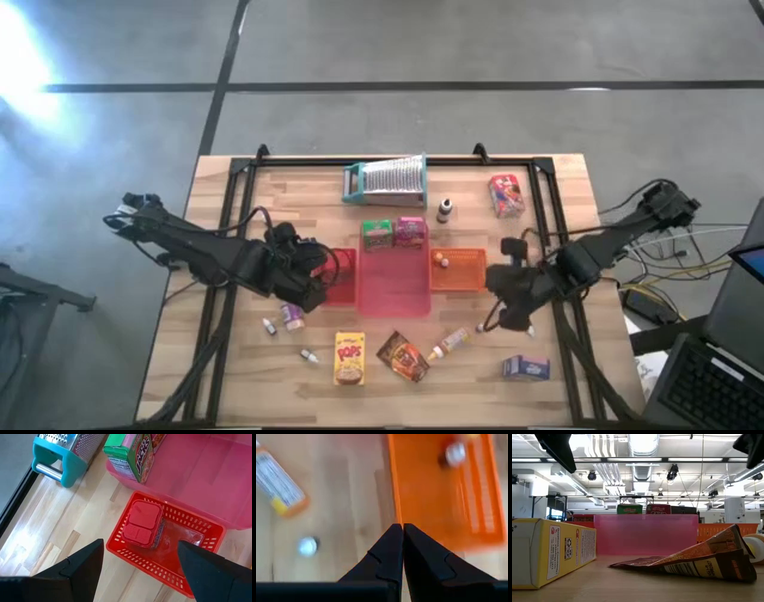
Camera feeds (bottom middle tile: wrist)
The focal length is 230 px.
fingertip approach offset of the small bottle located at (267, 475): 13 centimetres
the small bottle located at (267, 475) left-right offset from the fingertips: 13 centimetres left
